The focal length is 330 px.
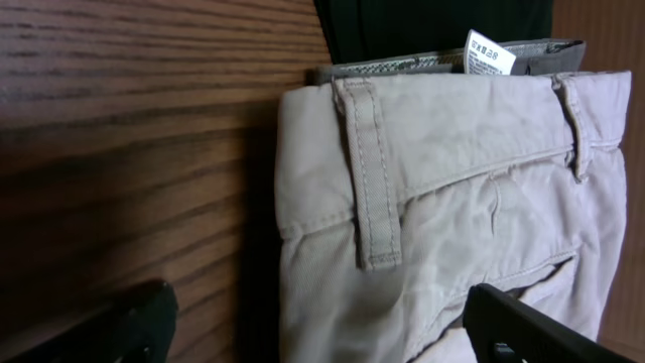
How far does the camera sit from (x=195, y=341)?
0.352 ft

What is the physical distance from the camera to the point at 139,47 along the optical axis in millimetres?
92

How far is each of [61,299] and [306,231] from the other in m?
0.065

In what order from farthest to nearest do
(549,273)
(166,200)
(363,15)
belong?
(549,273), (363,15), (166,200)

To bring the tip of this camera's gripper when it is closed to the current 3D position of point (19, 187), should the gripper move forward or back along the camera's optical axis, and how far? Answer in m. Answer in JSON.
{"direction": "back", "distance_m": 0.019}

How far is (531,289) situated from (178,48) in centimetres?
19.2

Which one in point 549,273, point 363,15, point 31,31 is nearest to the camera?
point 31,31

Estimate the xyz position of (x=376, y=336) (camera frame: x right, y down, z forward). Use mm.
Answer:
(18, 49, 102)

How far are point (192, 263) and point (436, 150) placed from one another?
0.307 ft

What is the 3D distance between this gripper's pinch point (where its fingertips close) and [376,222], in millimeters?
29

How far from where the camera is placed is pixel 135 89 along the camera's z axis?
0.302ft

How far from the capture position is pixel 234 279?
117 millimetres

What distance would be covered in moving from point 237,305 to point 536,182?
0.147 meters

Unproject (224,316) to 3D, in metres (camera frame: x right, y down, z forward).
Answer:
(-0.034, 0.048, 0.115)

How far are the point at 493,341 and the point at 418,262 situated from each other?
0.116 feet

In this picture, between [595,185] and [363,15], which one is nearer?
[363,15]

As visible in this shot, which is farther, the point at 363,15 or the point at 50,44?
the point at 363,15

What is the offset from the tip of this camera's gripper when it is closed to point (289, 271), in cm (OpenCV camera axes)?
(-0.9, -0.8, 0.2)

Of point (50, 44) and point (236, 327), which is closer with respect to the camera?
point (50, 44)

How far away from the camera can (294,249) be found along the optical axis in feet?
0.319

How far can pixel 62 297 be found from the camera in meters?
0.082

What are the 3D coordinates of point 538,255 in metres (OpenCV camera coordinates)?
(0.108, 0.037, 0.160)

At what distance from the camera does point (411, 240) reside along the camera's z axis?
0.112 m

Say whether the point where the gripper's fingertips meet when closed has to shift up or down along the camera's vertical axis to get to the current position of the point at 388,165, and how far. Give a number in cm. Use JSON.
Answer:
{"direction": "up", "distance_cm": 4.0}

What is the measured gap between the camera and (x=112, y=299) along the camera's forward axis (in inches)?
3.53

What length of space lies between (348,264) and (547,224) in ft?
0.394

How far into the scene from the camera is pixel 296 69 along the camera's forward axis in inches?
5.25
